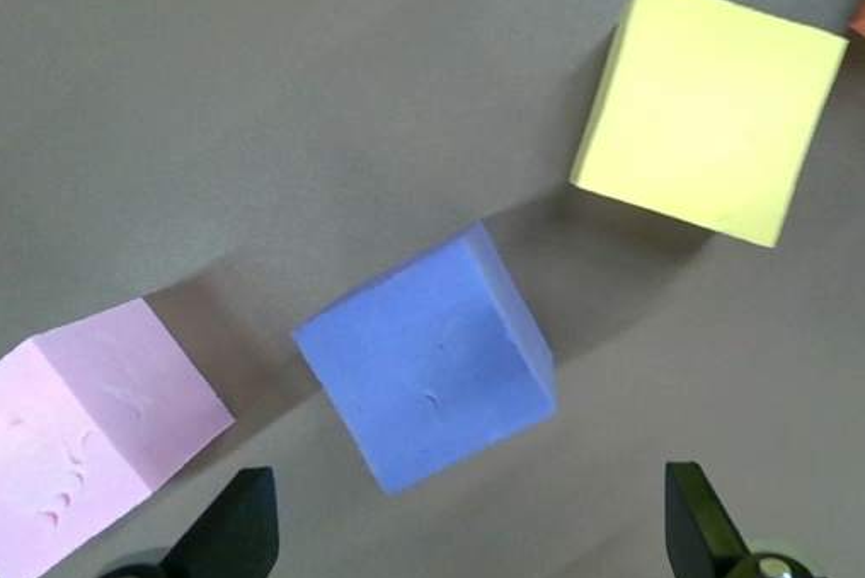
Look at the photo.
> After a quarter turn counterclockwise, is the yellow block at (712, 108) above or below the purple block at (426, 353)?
above
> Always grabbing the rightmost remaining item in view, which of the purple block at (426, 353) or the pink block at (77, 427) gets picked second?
the pink block
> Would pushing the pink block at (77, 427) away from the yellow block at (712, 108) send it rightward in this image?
no
